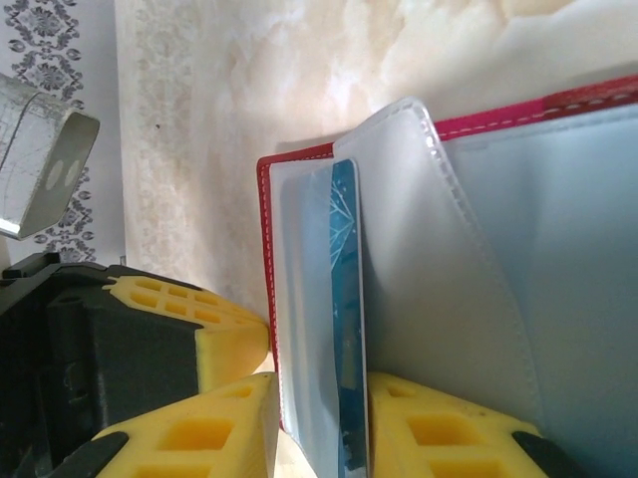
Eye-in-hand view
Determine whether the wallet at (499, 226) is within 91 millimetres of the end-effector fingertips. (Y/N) Y
